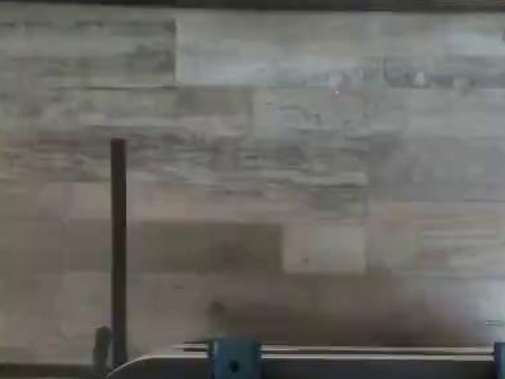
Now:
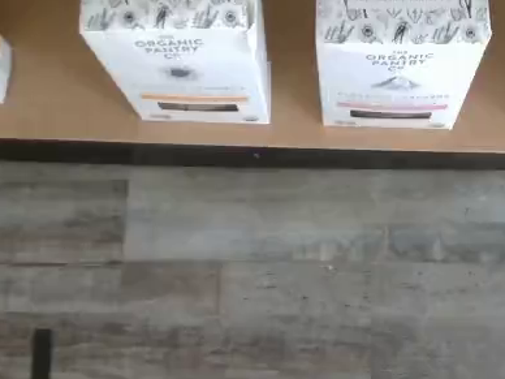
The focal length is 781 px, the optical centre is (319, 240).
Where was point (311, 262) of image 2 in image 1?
[322, 88]
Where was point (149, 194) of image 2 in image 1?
[193, 32]
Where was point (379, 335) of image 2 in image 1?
[374, 144]
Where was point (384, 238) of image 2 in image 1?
[380, 69]
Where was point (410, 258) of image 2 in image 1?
[399, 84]
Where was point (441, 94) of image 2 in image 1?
out of view
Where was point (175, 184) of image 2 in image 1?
[213, 24]
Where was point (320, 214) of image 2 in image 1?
[329, 48]
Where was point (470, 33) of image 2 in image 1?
out of view
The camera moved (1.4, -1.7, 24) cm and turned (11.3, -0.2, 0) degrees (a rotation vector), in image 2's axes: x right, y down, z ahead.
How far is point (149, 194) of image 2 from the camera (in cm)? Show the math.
Match in image 1: (193, 32)
Lens distortion: small
Corrected for the turn = (193, 32) rotated by (-11.3, 0.2, 0) degrees = (200, 191)
Parallax in x = 200 - 149 = 51 px
Pixels from centre = 200 - 319 = -119 px
Depth = (focal length * move right - pixels from centre * move ahead) / parallax = (781 * 1.4 - (-119) * 24) / 51 = (1093.4 - (-2856)) / 51 = 3949.4 / 51 = 77.4 cm
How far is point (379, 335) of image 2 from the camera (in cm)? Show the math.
Match in image 1: (374, 144)
Lens distortion: small
Corrected for the turn = (374, 144) rotated by (-11.3, 0.2, 0) degrees = (376, 299)
Parallax in y = 299 - 335 = -36 px
Pixels from centre = 299 - 240 = 59 px
Depth = (focal length * move down - pixels from centre * move ahead) / parallax = (781 * (-1.7) - 59 * 24) / (-36) = (-1327.7 - 1416) / (-36) = -2743.7 / (-36) = 76.2 cm
